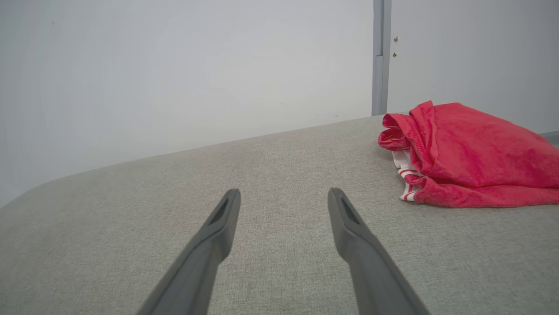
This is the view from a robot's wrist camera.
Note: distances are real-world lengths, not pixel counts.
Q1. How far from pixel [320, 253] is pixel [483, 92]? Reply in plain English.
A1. The estimated distance from pixel [320, 253] to pixel [483, 92] is 85.2cm.

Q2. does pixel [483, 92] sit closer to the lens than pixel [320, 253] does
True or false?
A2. false

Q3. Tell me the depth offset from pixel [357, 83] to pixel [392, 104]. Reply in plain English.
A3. Relative to pixel [357, 83], pixel [392, 104] is further back by 10.1cm.

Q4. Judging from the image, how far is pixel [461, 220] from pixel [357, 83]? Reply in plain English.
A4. distance from pixel [461, 220] to pixel [357, 83] is roughly 49.5cm

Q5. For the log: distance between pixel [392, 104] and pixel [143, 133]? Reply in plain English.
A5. Between pixel [392, 104] and pixel [143, 133], the distance is 80.1cm.

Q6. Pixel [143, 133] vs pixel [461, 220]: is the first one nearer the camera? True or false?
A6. false

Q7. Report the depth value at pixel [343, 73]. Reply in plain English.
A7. Relative to the camera, pixel [343, 73] sits at a depth of 60.3cm.

